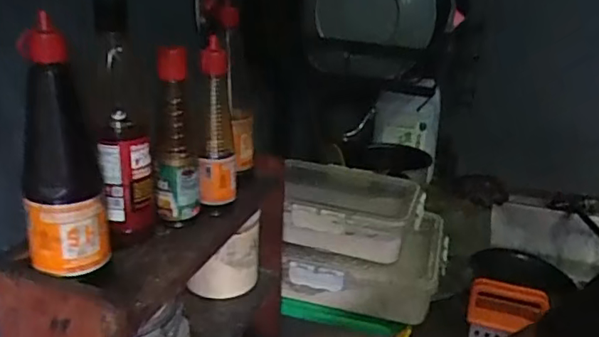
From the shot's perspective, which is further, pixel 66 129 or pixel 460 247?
pixel 460 247

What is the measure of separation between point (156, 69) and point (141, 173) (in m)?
0.09

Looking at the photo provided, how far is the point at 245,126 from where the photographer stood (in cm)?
59.6

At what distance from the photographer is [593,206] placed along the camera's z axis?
5.187ft

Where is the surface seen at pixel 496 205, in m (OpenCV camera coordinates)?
(0.564, 0.105, 1.578)

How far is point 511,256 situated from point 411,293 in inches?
23.28

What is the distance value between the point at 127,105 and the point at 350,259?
0.38 m

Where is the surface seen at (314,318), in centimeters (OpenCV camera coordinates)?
(2.0, 20.0, 73.8)

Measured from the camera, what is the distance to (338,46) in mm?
828

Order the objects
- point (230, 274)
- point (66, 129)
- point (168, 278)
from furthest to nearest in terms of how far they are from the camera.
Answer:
point (230, 274)
point (168, 278)
point (66, 129)

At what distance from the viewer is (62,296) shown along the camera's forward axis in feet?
1.25

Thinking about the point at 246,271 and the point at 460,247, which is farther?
the point at 460,247

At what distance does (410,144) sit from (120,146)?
4.152ft

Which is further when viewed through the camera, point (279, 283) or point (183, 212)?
point (279, 283)

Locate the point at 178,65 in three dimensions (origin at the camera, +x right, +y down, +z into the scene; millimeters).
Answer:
(-105, -89, 478)

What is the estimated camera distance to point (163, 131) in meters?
0.48

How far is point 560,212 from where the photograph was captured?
1.59m

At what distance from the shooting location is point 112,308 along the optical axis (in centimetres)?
37.1

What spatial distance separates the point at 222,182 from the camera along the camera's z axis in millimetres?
527

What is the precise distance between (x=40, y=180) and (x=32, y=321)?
108 millimetres

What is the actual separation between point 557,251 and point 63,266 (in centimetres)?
147.6

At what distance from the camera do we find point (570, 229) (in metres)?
1.58

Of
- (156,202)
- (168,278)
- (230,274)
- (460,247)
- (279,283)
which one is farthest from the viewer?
(460,247)
